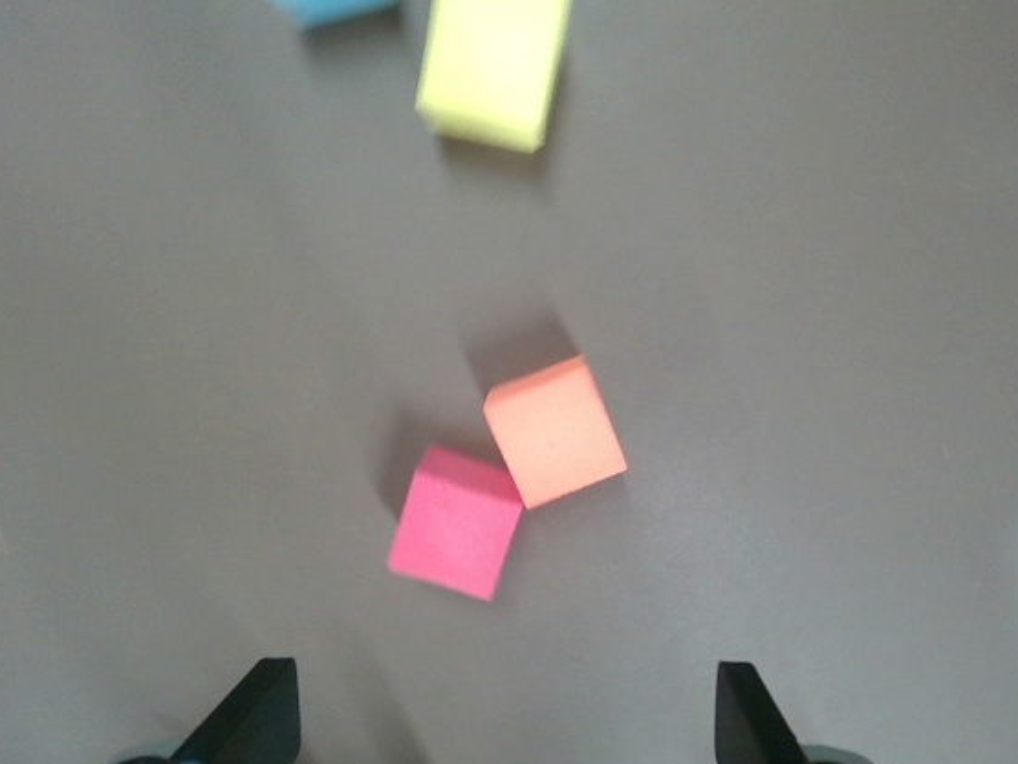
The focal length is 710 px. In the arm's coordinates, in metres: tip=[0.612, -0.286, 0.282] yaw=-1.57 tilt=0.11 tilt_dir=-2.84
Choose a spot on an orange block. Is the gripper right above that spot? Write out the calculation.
Orange block: pixel (548, 416)
Where the gripper would land: (518, 467)
Gap right in the picture: about 0.016 m
Gap up in the picture: about 0.028 m
Picture right, in the arm's axes = (cos(yaw), sin(yaw)) = (cos(-1.57), sin(-1.57)) = (0.001, -1.000)
Picture up, in the arm's axes = (-sin(yaw), cos(yaw)) = (1.000, 0.001)
Move = gap right * picture right + gap up * picture up = 0.016 * (0.001, -1.000) + 0.028 * (1.000, 0.001) = (0.028, -0.016) m
Target = tip + move = (0.612, -0.286) + (0.028, -0.016) = (0.640, -0.302) m
Length of the move = sqrt(0.028^2 + (-0.016)^2) = 0.032 m
Lined up (within 0.02 m)? 0.032 >= 0.02, so no
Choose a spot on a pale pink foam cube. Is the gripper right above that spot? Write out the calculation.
Pale pink foam cube: pixel (462, 508)
Where the gripper would land: (518, 467)
Gap right in the picture: about -0.032 m
Gap up in the picture: about -0.023 m
Picture right, in the arm's axes = (cos(yaw), sin(yaw)) = (cos(-1.57), sin(-1.57)) = (0.001, -1.000)
Picture up, in the arm's axes = (-sin(yaw), cos(yaw)) = (1.000, 0.001)
Move = gap right * picture right + gap up * picture up = -0.032 * (0.001, -1.000) + (-0.023) * (1.000, 0.001) = (-0.023, 0.032) m
Target = tip + move = (0.612, -0.286) + (-0.023, 0.032) = (0.589, -0.254) m
Length of the move = sqrt((-0.023)^2 + 0.032^2) = 0.039 m
Lined up (within 0.02 m)? 0.039 >= 0.02, so no
